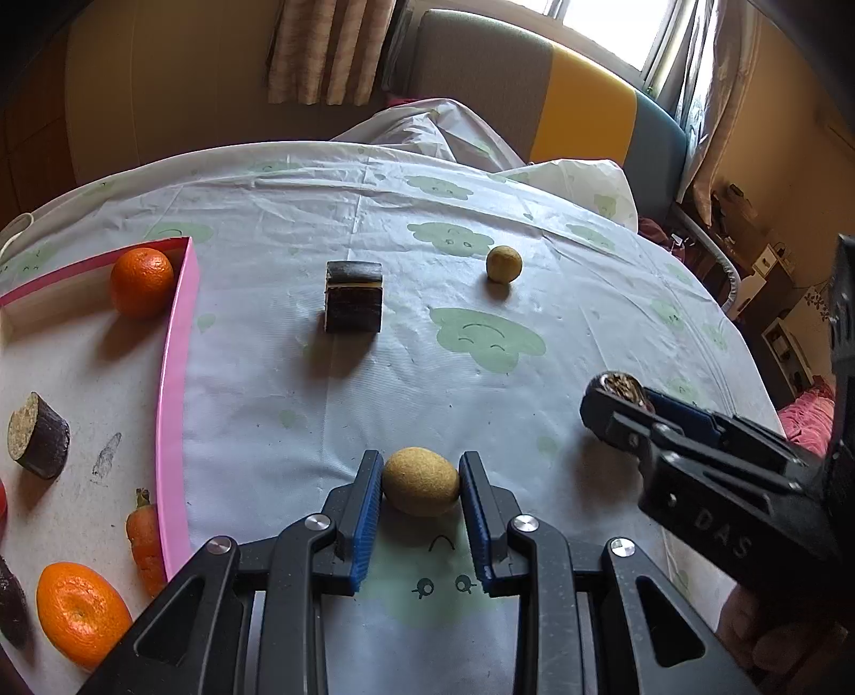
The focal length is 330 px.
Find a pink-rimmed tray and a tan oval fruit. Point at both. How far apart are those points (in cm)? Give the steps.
Pink-rimmed tray: at (174, 395), depth: about 10.4 cm
Tan oval fruit: at (421, 481), depth: about 10.7 cm
Difference across the image: about 10.2 cm
Depth difference = 10.7 - 10.4 = 0.3 cm
Distance = sqrt(difference across the image^2 + depth difference^2) = sqrt(10.2^2 + 0.3^2) = 10.2 cm
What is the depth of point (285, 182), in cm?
23.2
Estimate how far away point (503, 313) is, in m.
0.196
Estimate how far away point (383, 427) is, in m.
0.136
